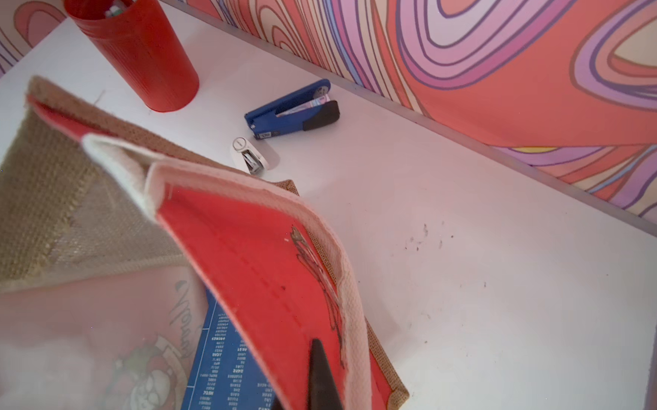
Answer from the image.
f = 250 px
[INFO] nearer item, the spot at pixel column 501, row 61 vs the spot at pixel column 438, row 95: The spot at pixel column 501, row 61
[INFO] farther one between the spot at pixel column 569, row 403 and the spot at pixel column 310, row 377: The spot at pixel column 569, row 403
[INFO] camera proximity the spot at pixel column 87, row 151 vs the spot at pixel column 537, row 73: The spot at pixel column 87, row 151
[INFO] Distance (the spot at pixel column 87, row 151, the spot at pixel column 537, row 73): 0.461 m
